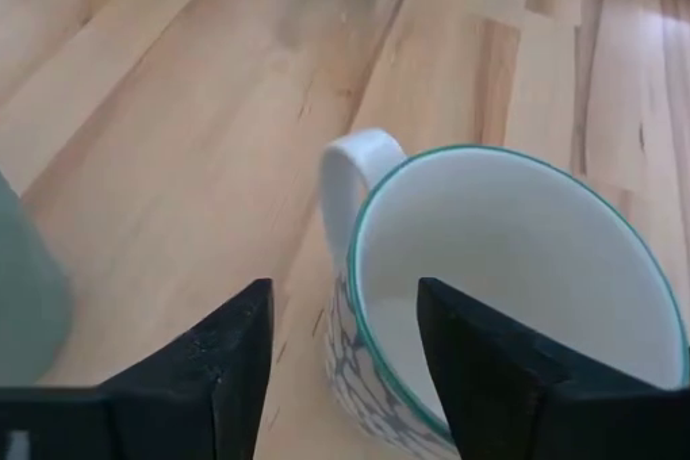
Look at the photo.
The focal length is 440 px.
(1) How far away from the viewer does the patterned mug sit? Report lengths in cm. Leave out the unit.
Solution: 13.8
(2) Please give the horizontal and the vertical move that line up the jaws with the handle at pixel [361, 156]. Report lengths in cm.
Solution: 0.4 to the right / 2.8 up
(3) Project the fingertip-to-handle at pixel [361, 156] vector onto the approach axis: how long is it? Report lengths in cm. Leave out the unit.
Solution: 3.2
(4) does the tool need to go right to center on the patterned mug
(Y/N)
Solution: Y
